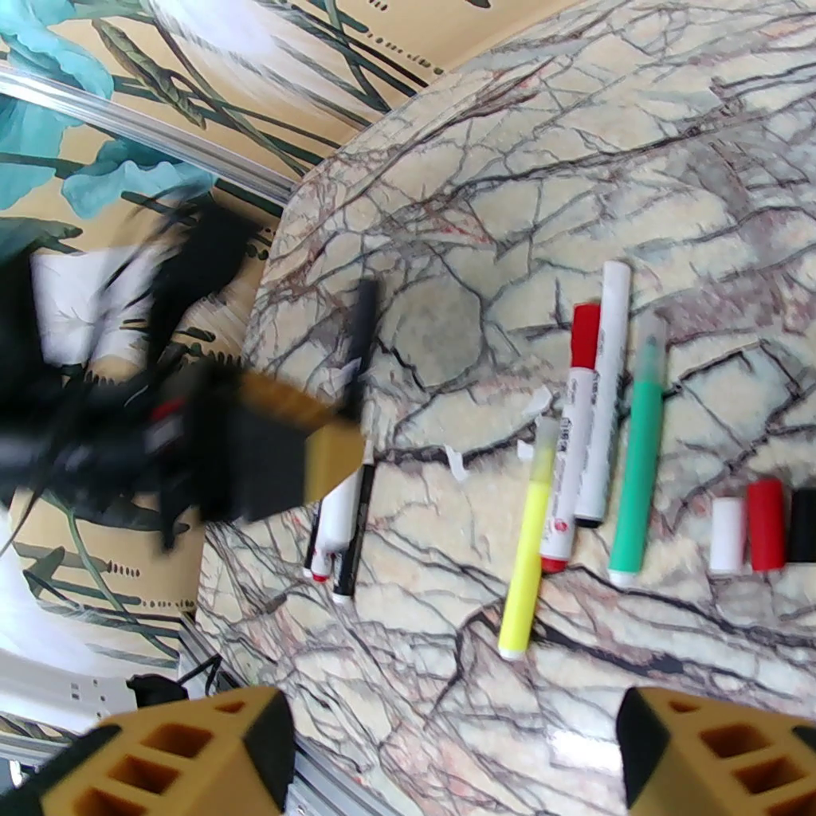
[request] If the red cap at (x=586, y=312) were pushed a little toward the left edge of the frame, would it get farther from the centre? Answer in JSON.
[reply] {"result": "no"}
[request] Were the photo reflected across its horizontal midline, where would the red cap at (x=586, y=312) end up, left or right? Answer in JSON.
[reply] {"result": "right"}
